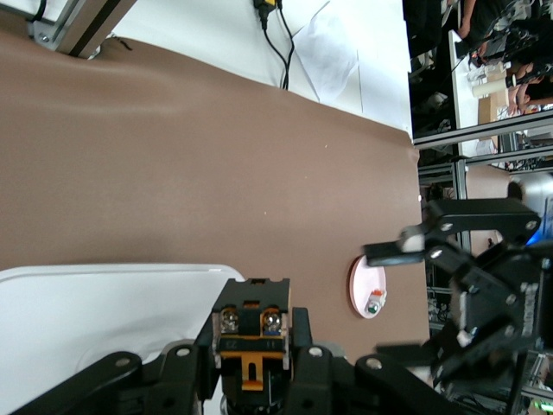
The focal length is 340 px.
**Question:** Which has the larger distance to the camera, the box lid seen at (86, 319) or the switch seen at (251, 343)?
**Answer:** the box lid

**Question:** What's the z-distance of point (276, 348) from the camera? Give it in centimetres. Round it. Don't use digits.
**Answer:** twelve centimetres

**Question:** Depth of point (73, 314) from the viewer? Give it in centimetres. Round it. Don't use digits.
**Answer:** thirty-one centimetres

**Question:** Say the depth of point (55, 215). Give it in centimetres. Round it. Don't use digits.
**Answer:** forty-four centimetres

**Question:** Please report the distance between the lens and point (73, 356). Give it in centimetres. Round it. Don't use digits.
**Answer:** thirty-one centimetres

